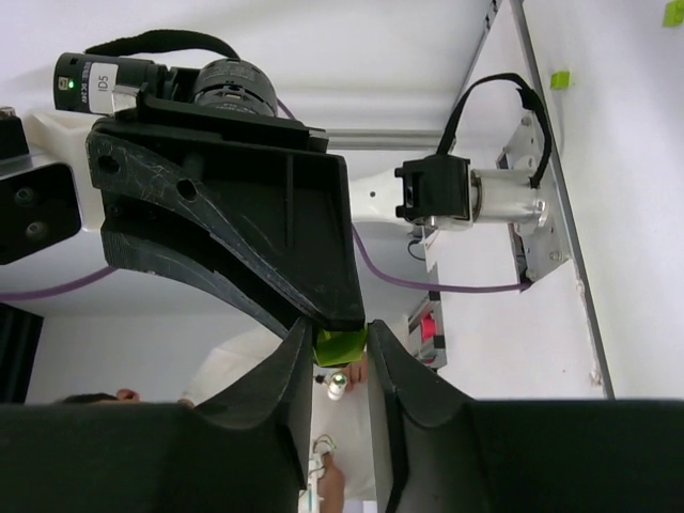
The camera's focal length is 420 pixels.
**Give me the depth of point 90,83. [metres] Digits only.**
0.224

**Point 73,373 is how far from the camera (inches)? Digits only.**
92.4

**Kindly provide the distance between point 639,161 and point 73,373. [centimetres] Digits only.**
278.4

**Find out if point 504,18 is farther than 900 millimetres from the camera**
no

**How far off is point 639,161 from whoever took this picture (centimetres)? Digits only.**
34.7

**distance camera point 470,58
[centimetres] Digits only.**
75.5

